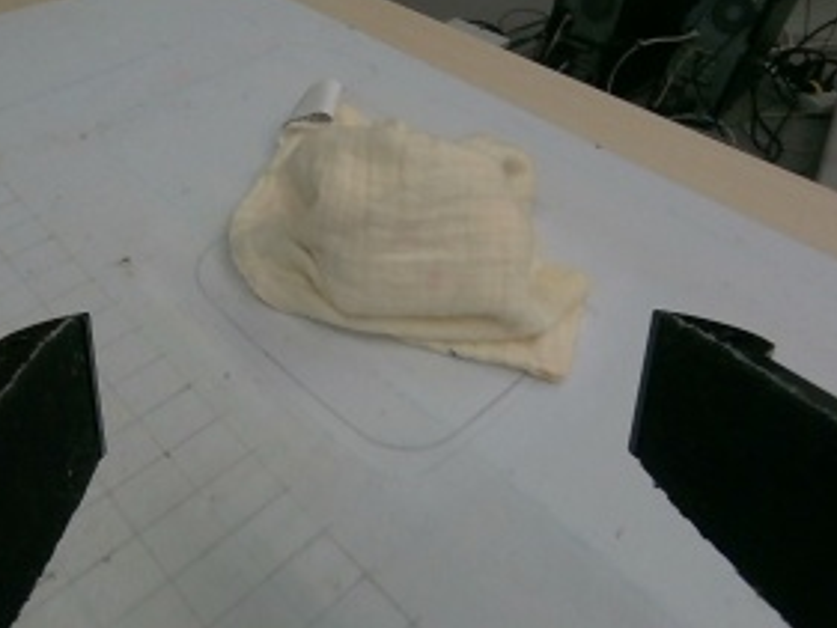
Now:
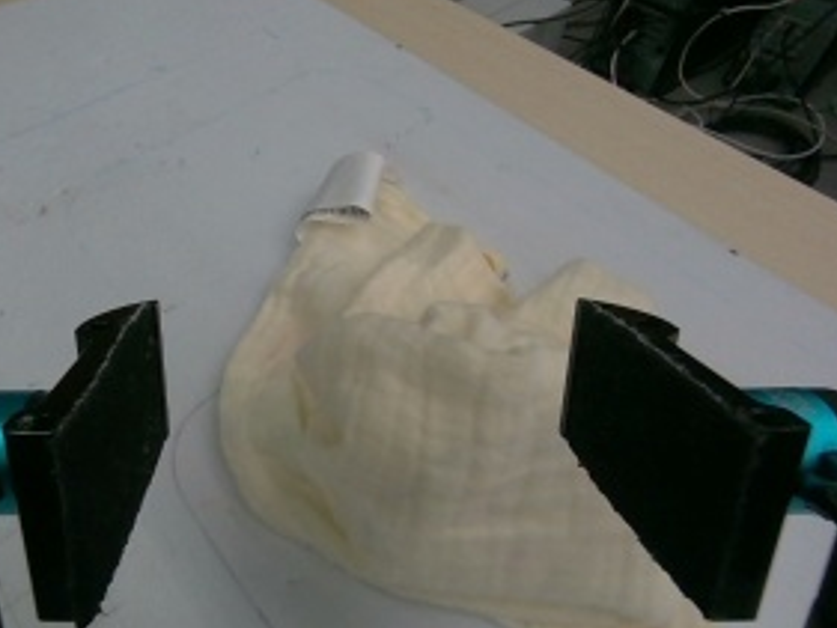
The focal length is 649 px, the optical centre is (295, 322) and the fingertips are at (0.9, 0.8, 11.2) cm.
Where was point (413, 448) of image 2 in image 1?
[362, 194]
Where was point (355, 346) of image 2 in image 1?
[324, 142]
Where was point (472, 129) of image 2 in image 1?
[406, 75]
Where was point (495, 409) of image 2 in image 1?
[411, 164]
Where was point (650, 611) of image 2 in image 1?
[523, 313]
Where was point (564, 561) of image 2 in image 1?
[465, 278]
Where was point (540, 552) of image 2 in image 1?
[449, 272]
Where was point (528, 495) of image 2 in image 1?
[438, 231]
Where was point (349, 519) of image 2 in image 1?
[325, 264]
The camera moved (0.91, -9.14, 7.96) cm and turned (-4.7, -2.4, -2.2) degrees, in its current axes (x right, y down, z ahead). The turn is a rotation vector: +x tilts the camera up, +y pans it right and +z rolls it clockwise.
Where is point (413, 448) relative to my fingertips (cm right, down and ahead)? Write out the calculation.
Match in image 1: (362, 194)
Lens distortion: small
Without the rotation = (362, 194) rotated by (4.7, 2.4, 2.2) degrees = (397, 140)
Shift in y = 140 − 448 = -308 px
Pixels from centre = 140 − 322 = -182 px
Depth = (focal length × move down − pixels from centre × move ahead) / shift = (649 × (-9.14) − (-182) × 7.96) / (-308) = (-5931.86 − (-1448.72)) / (-308) = -4483.14 / (-308) = 14.6 cm
Right of the camera = (x − centre x) × depth / focal length = (413 − 295) × 14.6 / 649 = 2.7 cm
Down from the camera = (y − centre y) × depth / focal length = (448 − 322) × 14.6 / 649 = 2.8 cm
From the fingertips = (right, down, depth) − fingertips = (2.7, 2.8, 14.6) − (0.9, 0.8, 11.2) = (1.8, 2.0, 3.4) cm
Is that point where the fingertips would close? no
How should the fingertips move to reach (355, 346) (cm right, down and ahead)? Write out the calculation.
Match in image 1: (324, 142)
Lens distortion: small
Without the rotation = (324, 142) rotated by (4.7, 2.4, 2.2) degrees = (361, 84)
Shift in y = 84 − 346 = -262 px
Pixels from centre = 84 − 322 = -238 px
Depth = (focal length × move down − pixels from centre × move ahead) / shift = (649 × (-9.14) − (-238) × 7.96) / (-262) = (-5931.86 − (-1894.48)) / (-262) = -4037.38 / (-262) = 15.4 cm
Right of the camera = (x − centre x) × depth / focal length = (355 − 295) × 15.4 / 649 = 1.4 cm
Down from the camera = (y − centre y) × depth / focal length = (346 − 322) × 15.4 / 649 = 0.6 cm
From the fingertips = (right, down, depth) − fingertips = (1.4, 0.6, 15.4) − (0.9, 0.8, 11.2) = (0.5, -0.2, 4.2) cm
Is that point where the fingertips would close? no
